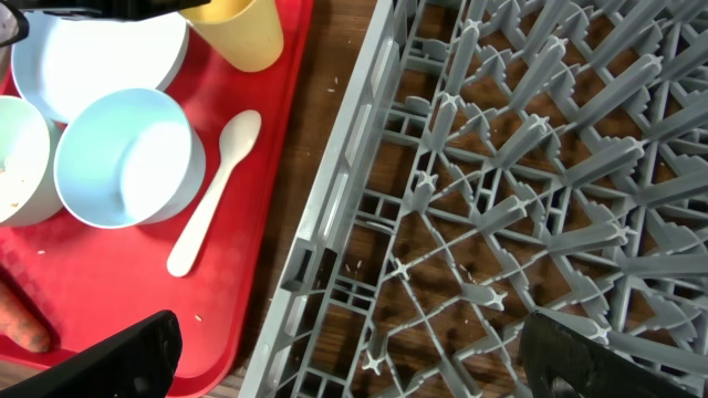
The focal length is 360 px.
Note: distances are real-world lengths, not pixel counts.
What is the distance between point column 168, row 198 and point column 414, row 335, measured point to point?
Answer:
approximately 21.7cm
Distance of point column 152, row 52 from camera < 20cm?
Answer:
no
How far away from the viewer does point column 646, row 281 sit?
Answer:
approximately 25.4cm
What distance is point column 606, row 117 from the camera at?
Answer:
approximately 28.7cm
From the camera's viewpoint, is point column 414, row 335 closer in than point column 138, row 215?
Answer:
yes
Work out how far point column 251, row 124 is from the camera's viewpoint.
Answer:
approximately 32.0cm
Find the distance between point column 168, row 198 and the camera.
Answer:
approximately 27.5cm
